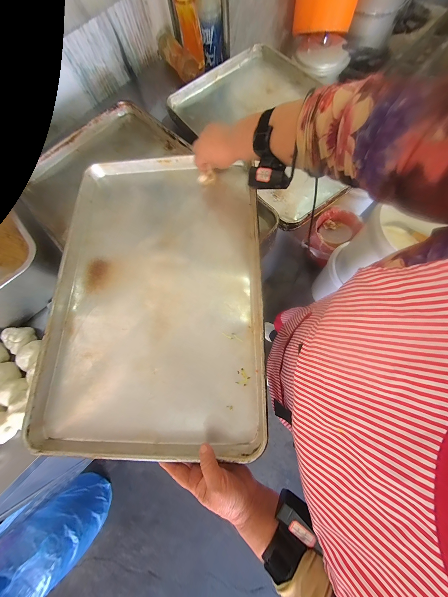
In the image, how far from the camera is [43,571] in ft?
2.448

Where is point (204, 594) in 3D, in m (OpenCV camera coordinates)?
(-0.096, 1.470, 1.021)

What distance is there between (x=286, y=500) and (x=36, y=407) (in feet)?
1.381

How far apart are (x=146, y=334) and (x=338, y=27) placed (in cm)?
200.5

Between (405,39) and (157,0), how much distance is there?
1.730 m

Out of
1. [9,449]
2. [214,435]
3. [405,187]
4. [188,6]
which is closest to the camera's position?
[405,187]

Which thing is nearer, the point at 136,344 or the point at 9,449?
the point at 136,344

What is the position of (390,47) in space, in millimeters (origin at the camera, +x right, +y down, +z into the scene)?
(1082, -1635, 1338)

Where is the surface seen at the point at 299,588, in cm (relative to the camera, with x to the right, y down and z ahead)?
(8.6, 32.7, 23.2)

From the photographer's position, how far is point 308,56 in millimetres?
1035

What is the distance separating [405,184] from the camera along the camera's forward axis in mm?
194

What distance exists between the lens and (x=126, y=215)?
18.69 inches

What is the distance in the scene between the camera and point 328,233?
124.0cm

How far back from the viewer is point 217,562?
3.640 ft

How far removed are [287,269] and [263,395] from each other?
1.153 m

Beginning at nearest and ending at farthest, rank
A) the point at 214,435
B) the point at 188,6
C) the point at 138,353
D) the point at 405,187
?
1. the point at 405,187
2. the point at 214,435
3. the point at 138,353
4. the point at 188,6

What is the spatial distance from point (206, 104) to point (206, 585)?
2089 mm

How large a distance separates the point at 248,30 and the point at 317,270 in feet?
4.098

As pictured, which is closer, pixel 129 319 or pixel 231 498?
pixel 231 498

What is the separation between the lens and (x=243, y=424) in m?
0.346

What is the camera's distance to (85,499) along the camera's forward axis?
0.998 metres

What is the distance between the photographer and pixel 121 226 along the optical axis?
47.1cm

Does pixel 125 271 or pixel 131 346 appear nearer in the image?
pixel 131 346
